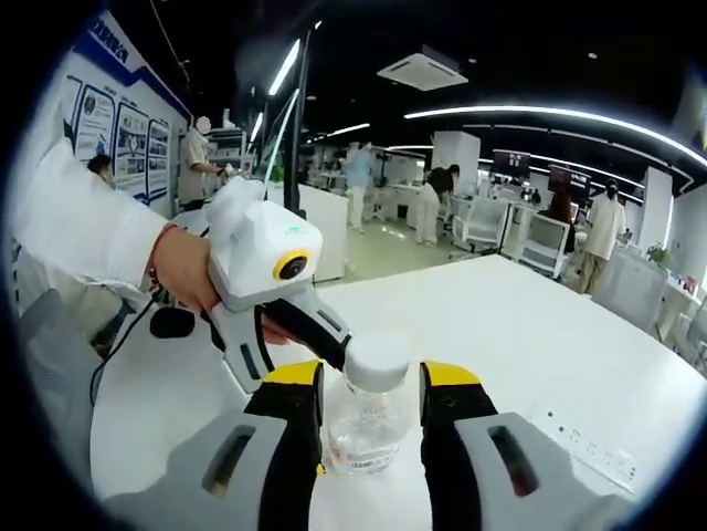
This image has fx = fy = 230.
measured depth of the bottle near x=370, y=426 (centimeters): 10.5
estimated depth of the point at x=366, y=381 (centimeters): 9.3
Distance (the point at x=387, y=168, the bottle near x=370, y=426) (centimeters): 537.5
